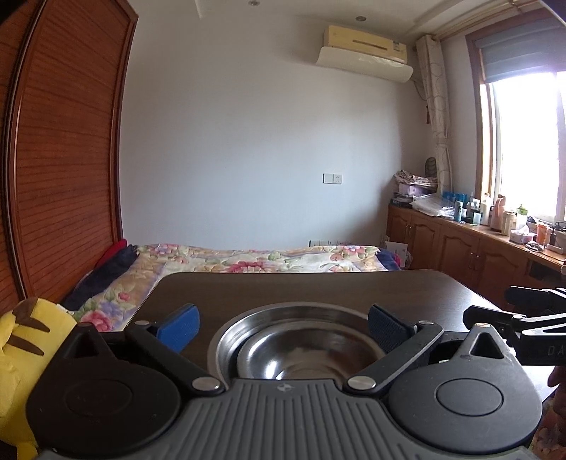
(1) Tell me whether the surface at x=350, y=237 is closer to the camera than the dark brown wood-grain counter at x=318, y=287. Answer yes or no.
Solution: No.
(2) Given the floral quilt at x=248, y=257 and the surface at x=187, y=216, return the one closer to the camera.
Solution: The floral quilt at x=248, y=257.
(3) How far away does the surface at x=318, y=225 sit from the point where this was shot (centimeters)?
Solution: Approx. 235 centimeters.
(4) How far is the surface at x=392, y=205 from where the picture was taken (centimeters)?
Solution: Approx. 233 centimeters.
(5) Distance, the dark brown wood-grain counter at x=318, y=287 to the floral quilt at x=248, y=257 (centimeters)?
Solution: Approx. 99 centimeters.
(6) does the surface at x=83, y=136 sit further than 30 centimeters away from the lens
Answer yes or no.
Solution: Yes.
